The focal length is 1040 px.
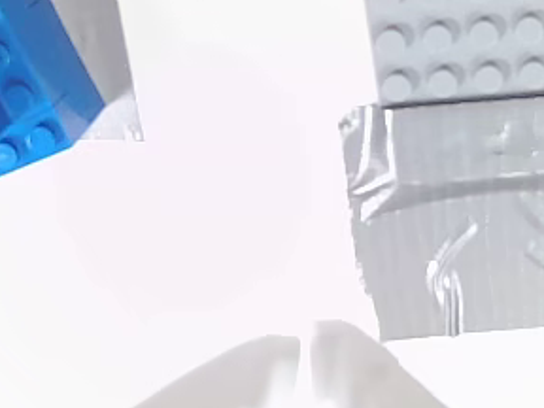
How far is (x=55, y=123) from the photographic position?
0.558 ft

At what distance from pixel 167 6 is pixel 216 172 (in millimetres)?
34

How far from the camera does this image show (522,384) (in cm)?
20.9

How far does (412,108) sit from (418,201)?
19 mm

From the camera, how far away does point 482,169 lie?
186 millimetres

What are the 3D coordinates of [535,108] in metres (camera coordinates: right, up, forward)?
(0.048, 0.017, 0.179)

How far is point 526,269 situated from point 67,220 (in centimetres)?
9.3

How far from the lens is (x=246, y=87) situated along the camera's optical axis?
18.6 centimetres

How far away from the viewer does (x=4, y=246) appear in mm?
211

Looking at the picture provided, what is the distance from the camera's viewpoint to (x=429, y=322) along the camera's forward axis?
8.04 inches

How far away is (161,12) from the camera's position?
181 mm

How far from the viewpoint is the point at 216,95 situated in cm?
18.7

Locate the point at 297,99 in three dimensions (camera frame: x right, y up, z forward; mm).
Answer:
(5, 19, 185)

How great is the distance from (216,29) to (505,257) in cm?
7.1

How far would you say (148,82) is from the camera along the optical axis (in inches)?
7.40

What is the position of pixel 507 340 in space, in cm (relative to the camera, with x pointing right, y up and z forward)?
(4.9, -2.9, 20.4)

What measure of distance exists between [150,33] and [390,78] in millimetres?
44

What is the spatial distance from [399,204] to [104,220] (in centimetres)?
5.9
